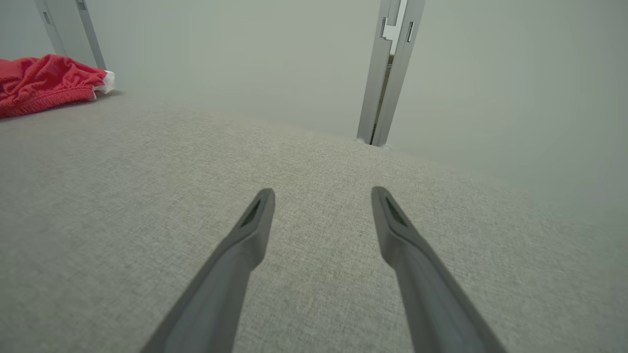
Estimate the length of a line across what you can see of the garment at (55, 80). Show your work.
Physical size: about 7.0 cm
Edge pixels: (53, 54), (58, 106)
Size in the image = sqrt((58 - 53)^2 + (106 - 54)^2) = 52 px
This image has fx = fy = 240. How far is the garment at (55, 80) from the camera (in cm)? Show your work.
Depth = focal length * physical size / size in the image = 240 * 7.0 / 52 = 32.3 cm
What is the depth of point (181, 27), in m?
0.675
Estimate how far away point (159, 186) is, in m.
0.190
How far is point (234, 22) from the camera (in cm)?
60.6
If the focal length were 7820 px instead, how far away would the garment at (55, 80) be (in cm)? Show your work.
Depth = focal length * physical size / size in the image = 7820 * 7.0 / 52 = 1052.7 cm
